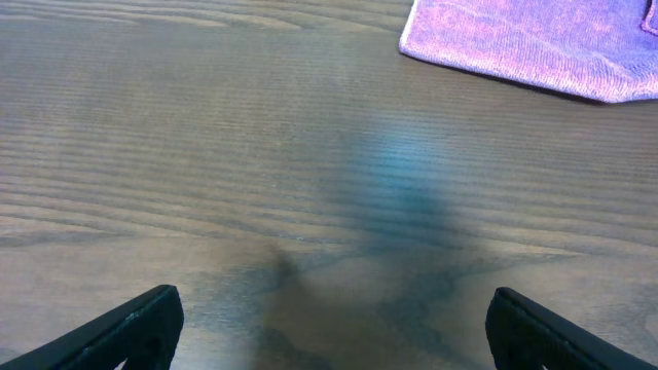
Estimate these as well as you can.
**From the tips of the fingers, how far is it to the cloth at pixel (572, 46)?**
approximately 279 mm

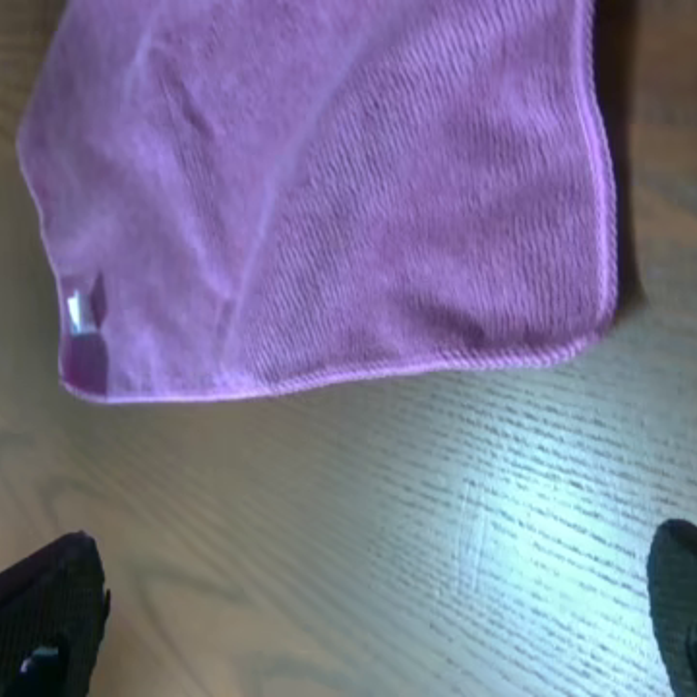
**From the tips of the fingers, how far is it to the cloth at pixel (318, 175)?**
approximately 154 mm

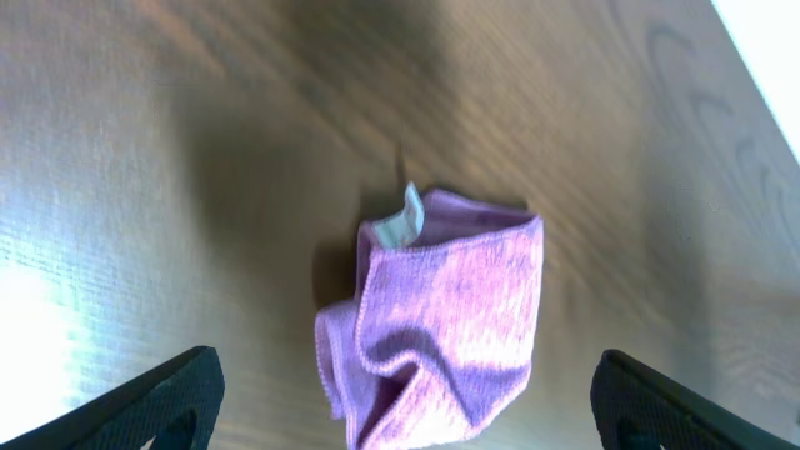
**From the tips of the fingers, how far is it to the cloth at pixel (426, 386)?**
approximately 113 mm

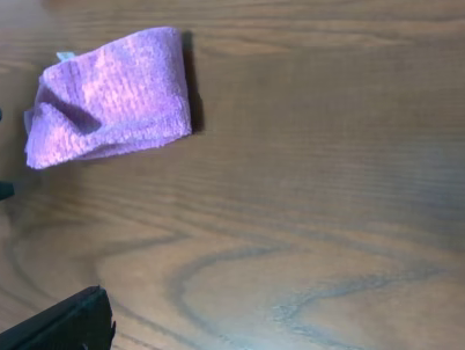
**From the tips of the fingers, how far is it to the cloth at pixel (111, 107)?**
approximately 322 mm

